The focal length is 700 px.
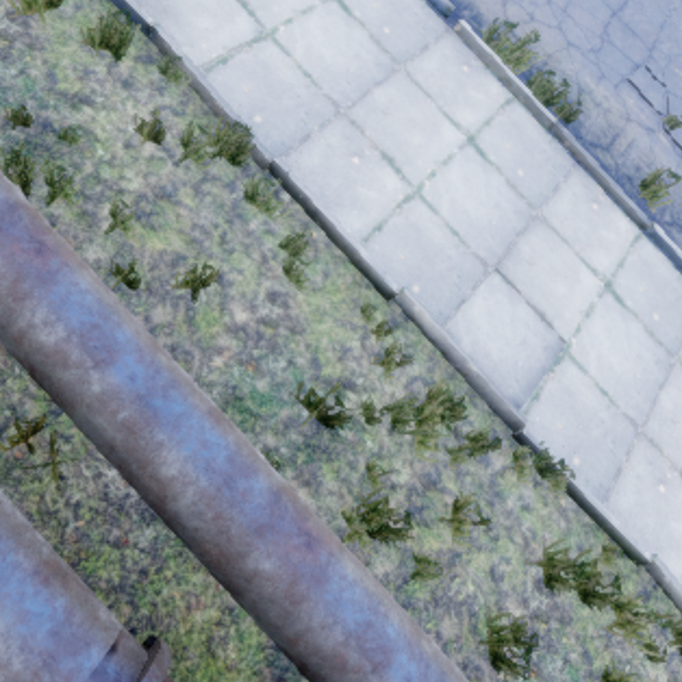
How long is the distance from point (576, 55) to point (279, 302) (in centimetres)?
525

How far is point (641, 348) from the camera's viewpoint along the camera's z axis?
6.99m

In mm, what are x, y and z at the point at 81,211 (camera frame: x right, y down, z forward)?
(-1885, -956, 4878)

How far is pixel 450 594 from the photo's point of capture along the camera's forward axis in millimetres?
5357

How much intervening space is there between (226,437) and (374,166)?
135 inches

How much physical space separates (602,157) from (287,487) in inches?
226

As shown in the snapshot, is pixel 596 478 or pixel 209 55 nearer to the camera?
pixel 209 55

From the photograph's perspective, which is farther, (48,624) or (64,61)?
(64,61)

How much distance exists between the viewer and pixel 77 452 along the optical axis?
14.7 feet

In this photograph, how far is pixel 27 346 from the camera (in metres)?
3.40

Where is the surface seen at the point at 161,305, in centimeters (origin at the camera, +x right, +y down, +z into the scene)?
(-130, -29, 496)

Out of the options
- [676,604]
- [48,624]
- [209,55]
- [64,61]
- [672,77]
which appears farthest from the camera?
[672,77]

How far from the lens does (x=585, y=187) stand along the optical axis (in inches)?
290

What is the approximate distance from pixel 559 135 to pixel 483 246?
6.18 ft

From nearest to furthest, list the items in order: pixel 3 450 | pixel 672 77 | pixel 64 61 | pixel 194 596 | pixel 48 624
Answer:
pixel 48 624
pixel 3 450
pixel 194 596
pixel 64 61
pixel 672 77

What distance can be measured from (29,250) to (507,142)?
5171mm

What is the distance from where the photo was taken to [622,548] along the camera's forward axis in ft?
20.1

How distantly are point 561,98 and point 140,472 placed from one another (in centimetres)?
604

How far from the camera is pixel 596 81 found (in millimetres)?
8020

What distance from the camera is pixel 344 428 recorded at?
200 inches

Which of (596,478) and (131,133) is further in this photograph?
(596,478)

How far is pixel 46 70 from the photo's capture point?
5038mm

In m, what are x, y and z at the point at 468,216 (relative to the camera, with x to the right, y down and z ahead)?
(1.19, -1.21, 6.50)
